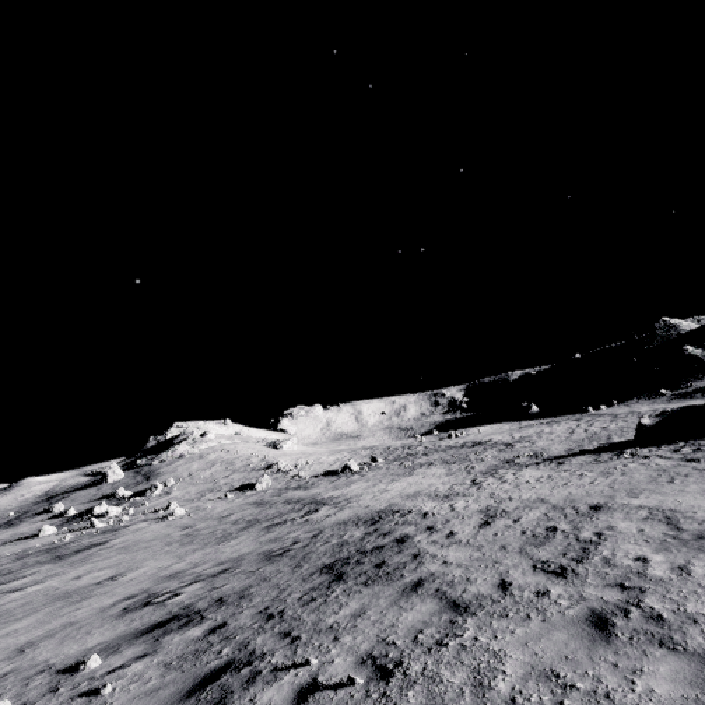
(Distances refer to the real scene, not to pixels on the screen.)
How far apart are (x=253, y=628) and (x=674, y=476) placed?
48.1 feet

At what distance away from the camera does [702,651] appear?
4.90m

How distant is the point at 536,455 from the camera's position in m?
34.7

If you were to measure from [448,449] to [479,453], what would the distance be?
1321 cm

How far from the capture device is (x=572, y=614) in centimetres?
652

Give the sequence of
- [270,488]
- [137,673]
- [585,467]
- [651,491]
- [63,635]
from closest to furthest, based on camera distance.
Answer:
[137,673] < [63,635] < [651,491] < [585,467] < [270,488]

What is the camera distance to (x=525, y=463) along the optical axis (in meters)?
30.6

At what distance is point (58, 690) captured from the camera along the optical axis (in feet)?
26.5

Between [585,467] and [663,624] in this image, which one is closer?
[663,624]

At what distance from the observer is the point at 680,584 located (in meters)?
6.71

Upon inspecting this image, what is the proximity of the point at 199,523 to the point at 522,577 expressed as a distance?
27.2m

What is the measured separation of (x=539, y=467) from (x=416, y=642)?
21.6 meters

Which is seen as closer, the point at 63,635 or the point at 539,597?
the point at 539,597

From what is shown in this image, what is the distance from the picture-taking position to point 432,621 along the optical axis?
24.4 feet

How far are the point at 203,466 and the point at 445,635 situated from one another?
7996cm

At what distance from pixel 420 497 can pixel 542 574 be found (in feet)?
48.6

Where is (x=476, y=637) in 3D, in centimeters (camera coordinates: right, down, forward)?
(184, 419, 653)

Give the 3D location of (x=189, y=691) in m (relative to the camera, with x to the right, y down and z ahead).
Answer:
(-2.35, 5.01, 6.91)

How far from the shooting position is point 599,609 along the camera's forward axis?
21.3 ft

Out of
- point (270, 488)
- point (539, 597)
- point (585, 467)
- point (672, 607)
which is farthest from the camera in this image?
point (270, 488)

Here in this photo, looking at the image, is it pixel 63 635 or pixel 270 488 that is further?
pixel 270 488

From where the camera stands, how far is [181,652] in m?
8.57

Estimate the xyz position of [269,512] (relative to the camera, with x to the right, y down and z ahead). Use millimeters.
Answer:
(-5195, 10400, 29568)
